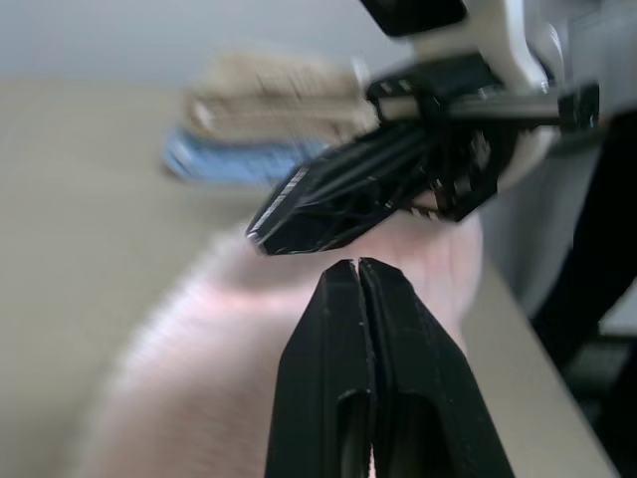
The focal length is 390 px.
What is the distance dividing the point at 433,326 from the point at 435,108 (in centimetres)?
8.9

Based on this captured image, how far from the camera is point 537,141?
0.132m

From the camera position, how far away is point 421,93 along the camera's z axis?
0.133m

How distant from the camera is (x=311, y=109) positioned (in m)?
0.321

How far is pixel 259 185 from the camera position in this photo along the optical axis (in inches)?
13.93

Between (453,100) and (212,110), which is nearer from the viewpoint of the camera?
(453,100)

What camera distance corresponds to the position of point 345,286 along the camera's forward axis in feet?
0.263

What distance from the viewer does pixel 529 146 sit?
13.4cm

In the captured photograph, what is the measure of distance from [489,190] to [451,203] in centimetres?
1.4

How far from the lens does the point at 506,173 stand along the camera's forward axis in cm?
14.3

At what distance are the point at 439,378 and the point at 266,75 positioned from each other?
12.33 inches

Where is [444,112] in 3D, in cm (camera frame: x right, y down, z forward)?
(4.3, -4.4, 13.2)

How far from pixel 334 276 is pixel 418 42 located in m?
0.106

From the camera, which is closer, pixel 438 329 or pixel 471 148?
pixel 438 329

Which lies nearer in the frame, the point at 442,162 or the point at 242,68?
the point at 442,162

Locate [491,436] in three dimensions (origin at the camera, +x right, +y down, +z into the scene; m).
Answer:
(0.025, 0.028, 0.055)

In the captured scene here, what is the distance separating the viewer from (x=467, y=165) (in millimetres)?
146
